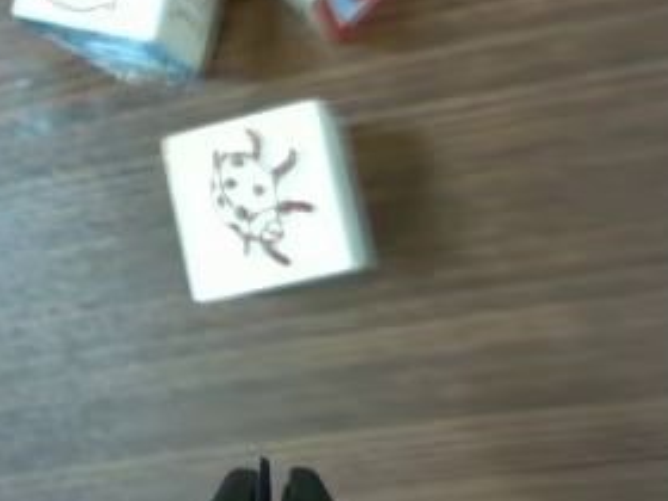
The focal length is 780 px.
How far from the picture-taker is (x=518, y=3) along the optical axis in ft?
0.517

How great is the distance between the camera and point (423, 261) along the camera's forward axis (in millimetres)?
160

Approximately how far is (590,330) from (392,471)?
49 millimetres

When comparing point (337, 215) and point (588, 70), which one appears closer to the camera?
point (337, 215)

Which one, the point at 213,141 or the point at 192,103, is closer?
the point at 213,141

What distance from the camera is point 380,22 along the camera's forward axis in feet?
0.528

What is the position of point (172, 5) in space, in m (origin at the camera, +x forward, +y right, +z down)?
(0.139, -0.030, -0.045)

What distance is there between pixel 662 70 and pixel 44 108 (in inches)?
5.14

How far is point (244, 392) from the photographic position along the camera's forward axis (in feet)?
0.541

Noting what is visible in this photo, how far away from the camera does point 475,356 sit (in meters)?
0.159

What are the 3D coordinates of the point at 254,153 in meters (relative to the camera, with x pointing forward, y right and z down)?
(0.133, -0.014, -0.017)

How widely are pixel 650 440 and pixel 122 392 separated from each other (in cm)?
10.8

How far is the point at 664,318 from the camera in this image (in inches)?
6.11

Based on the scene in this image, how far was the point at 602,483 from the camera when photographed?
0.514 feet

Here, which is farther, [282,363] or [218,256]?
[282,363]

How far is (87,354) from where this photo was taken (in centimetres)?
16.9

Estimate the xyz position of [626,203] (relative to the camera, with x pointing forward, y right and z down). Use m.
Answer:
(0.156, 0.057, -0.009)

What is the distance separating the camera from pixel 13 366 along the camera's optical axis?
17.1cm

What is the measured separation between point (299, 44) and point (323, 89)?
0.036 feet

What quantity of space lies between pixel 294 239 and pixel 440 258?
1.54 inches
